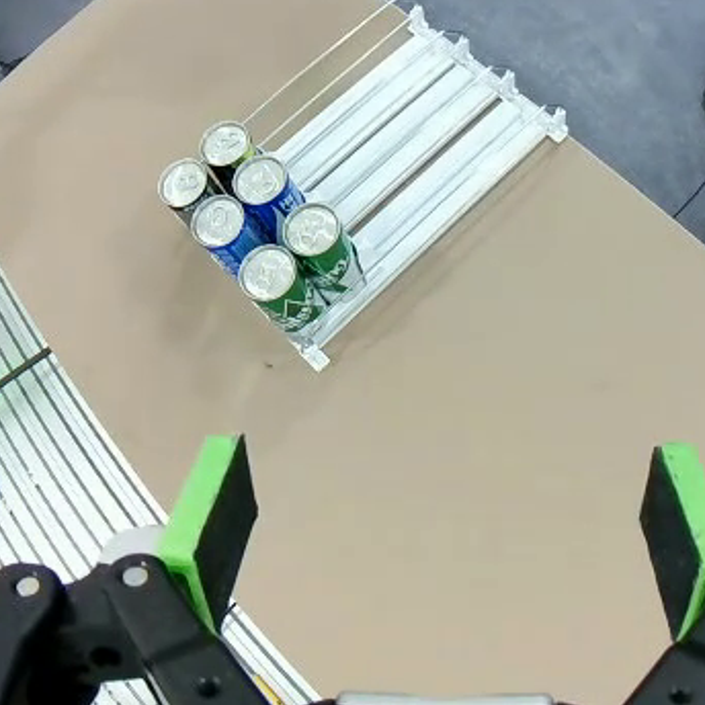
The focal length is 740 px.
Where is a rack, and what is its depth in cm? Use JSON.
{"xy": [421, 140], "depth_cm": 82.0}
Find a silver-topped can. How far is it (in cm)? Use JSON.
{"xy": [275, 283], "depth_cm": 62.4}
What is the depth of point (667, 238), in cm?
75.4
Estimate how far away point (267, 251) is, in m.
0.633
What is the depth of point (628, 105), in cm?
184.2
